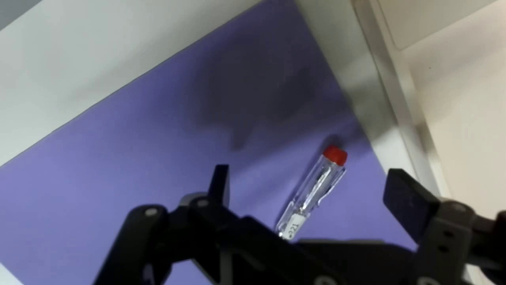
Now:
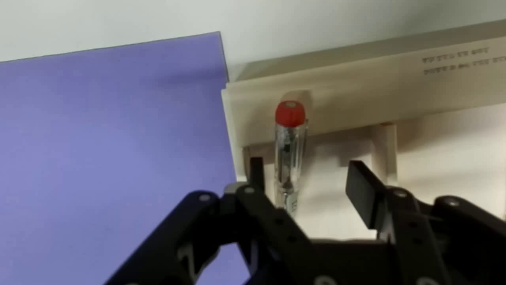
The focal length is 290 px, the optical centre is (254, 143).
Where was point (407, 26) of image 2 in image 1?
out of view
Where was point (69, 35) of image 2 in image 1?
[151, 51]
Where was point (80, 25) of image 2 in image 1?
[158, 37]
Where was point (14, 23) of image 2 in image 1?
[98, 62]
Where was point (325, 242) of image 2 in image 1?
on the gripper
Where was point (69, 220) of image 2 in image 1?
hidden
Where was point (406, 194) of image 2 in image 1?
on the gripper
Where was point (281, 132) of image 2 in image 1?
moved
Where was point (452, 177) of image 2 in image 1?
out of view
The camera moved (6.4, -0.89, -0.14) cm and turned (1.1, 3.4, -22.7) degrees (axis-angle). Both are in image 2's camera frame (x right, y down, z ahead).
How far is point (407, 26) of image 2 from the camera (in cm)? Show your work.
In image 1: out of view, so can't triangulate
Depth ≈ 17.6 cm
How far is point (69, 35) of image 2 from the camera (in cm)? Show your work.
In image 1: (151, 51)
Lens distortion: small
Without the rotation = (151, 51) rotated by (-1.1, -3.4, 22.7) degrees = (176, 19)
Shift in x = 176 − 69 = 107 px
Pixels from centre = 176 − 254 = -78 px
Depth = (focal length × move right − pixels from centre × move ahead) / shift = (290 × 6.4 − (-78) × (-0.14)) / 107 = (1856 − 10.92) / 107 = 1845.08 / 107 = 17.2 cm
